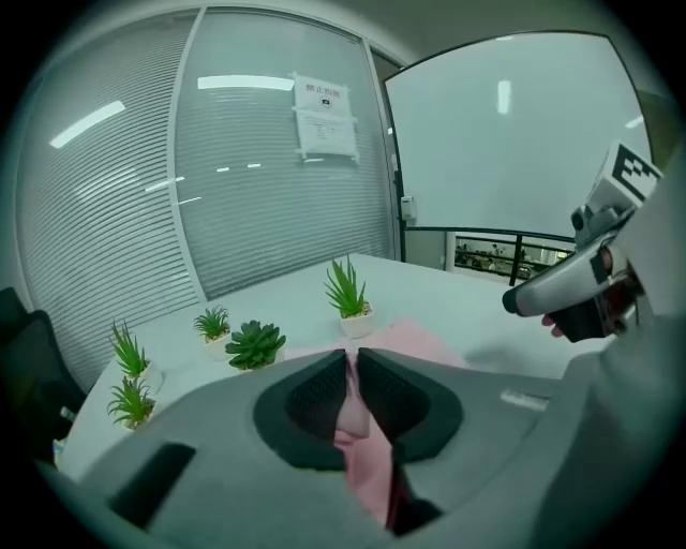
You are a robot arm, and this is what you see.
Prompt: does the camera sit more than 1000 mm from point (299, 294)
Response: no

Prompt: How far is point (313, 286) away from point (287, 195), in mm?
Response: about 436 mm

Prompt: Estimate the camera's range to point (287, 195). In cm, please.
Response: about 63.5 cm

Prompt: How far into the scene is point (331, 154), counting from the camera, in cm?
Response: about 69.8 cm

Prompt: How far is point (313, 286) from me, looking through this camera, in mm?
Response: about 471 mm

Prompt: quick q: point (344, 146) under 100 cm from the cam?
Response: yes

